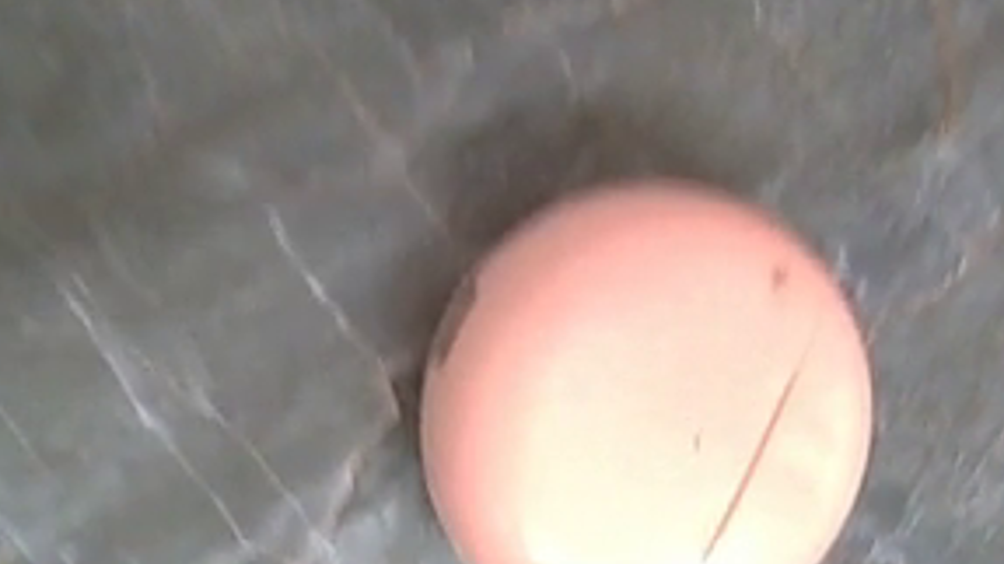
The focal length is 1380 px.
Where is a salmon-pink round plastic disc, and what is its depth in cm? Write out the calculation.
Pixel: (648, 418)
Endpoints: (425, 415), (872, 415)
Size in the image = 872 − 425 = 447 px
Physical size ≈ 4.8 cm
Depth = focal length × physical size / size in the image = 1380 × 4.8 / 447 = 14.8 cm
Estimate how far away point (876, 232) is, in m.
0.168
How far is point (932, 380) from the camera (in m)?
0.174
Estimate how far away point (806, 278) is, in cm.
14.4
